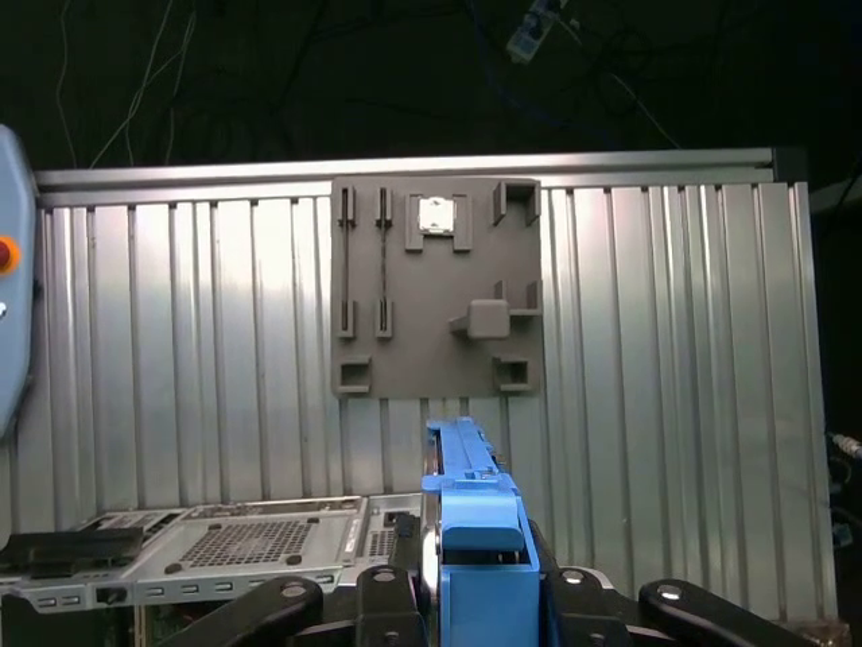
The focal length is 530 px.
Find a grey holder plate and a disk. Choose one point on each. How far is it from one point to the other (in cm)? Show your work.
Grey holder plate: pixel (438, 291), depth ≈ 52.6 cm
Disk: pixel (470, 518), depth ≈ 11.9 cm
Gap across the image ≈ 8.0 cm
Depth gap = 52.6 - 11.9 = 40.7 cm
Distance = sqrt(gap across the image^2 + depth gap^2) = sqrt(8.0^2 + 40.7^2) = 41.5 cm
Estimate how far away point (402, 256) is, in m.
0.53
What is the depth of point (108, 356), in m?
0.52
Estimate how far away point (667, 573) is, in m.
0.53
